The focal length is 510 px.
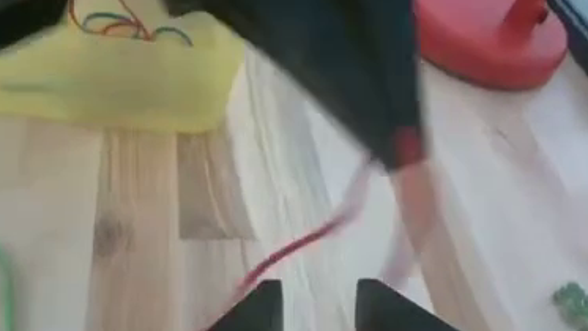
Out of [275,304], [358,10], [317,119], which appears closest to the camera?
[275,304]

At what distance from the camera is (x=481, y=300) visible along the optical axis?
28.1cm

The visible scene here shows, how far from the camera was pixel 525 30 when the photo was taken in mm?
440

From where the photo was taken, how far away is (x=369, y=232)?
0.971 feet

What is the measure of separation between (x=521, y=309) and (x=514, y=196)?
0.09 m

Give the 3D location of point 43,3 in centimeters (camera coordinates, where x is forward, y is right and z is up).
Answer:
(14.2, -6.9, 4.4)

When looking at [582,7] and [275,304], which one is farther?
[582,7]

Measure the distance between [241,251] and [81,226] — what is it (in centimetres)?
8.4

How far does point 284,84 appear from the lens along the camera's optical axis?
371 millimetres

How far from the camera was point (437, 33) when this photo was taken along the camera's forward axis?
1.382 feet

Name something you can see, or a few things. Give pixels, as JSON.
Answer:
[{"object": "band", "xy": [297, 245]}]

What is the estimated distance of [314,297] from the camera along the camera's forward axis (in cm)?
25.9

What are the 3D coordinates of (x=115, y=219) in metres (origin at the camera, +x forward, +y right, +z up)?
(0.265, -0.094, -0.029)

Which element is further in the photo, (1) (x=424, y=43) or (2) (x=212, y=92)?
(1) (x=424, y=43)

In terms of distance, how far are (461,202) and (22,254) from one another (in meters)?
0.25

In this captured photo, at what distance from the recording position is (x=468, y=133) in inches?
14.88

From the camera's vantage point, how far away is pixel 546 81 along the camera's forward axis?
0.44m

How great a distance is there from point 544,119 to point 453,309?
8.22 inches
